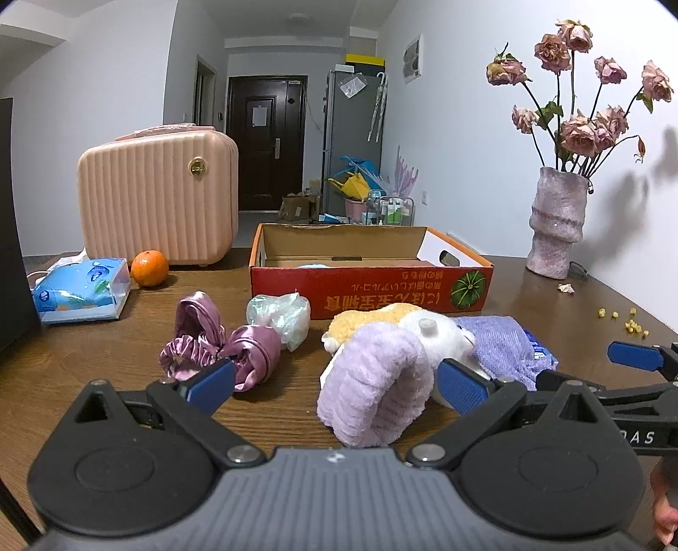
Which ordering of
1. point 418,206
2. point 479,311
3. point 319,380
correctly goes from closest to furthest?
point 319,380
point 479,311
point 418,206

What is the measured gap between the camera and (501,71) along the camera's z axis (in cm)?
35.5

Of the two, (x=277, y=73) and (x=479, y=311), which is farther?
(x=277, y=73)

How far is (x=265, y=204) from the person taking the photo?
4.62 m

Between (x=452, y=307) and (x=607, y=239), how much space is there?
57.6 centimetres

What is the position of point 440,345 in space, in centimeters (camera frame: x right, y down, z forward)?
(7.6, 4.5, 22.4)

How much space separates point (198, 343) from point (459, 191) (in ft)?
4.82

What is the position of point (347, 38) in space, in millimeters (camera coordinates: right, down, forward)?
(114, -2930, 2960)

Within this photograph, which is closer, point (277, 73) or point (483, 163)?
point (483, 163)

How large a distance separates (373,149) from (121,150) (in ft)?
9.06

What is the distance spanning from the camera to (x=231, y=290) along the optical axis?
0.45 meters

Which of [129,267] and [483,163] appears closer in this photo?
[129,267]

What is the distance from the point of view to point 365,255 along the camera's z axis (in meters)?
0.60

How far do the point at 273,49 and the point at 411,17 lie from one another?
2686 millimetres

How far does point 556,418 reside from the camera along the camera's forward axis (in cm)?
6.4

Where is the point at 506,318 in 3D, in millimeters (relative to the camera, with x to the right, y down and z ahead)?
(188, 38, 317)

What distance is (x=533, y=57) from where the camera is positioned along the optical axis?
29.20 inches

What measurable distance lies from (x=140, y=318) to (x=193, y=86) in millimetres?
3327

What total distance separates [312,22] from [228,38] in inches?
49.87

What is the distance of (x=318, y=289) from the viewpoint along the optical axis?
0.36 metres

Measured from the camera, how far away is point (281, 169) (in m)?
4.44

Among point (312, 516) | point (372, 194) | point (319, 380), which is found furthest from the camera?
point (372, 194)

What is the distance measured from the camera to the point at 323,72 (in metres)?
3.87
